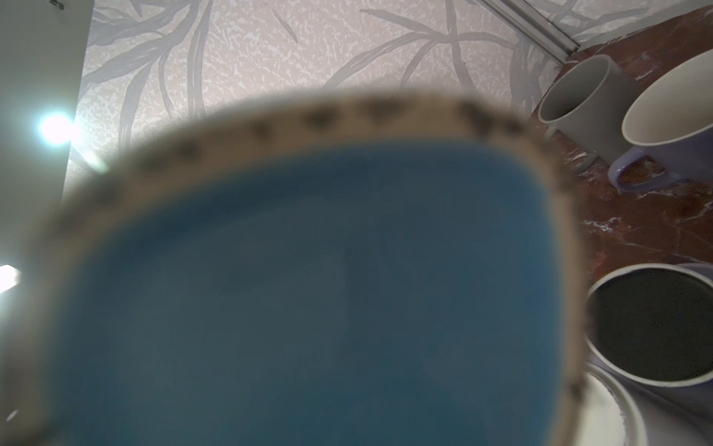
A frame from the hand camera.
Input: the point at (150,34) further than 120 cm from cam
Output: No.
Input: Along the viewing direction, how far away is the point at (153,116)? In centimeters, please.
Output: Roughly 60.5 cm.
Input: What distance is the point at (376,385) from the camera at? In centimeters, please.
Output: Roughly 7.3 cm.
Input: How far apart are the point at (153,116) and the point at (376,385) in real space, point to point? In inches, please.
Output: Roughly 30.4 in.
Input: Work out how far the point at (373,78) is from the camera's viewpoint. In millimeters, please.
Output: Roughly 587 mm.
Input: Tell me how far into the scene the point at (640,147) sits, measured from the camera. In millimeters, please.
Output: Roughly 239 mm.
